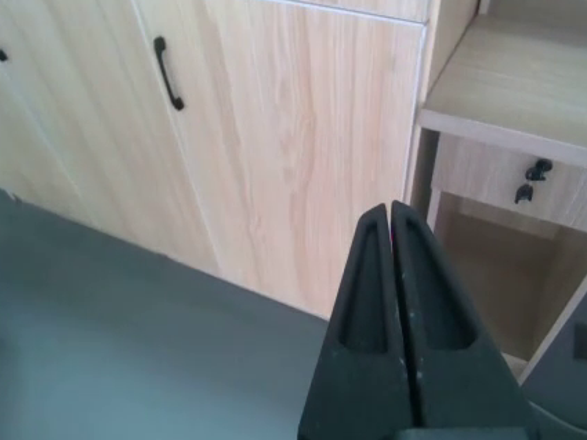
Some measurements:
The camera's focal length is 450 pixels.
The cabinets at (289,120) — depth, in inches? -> 26.7 in
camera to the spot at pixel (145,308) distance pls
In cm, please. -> 123.6 cm
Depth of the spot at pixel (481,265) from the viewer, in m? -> 1.067 m
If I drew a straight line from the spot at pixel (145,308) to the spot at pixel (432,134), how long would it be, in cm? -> 91.1 cm
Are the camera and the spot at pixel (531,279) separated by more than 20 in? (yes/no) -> Yes
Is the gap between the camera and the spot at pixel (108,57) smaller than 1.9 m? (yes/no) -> Yes
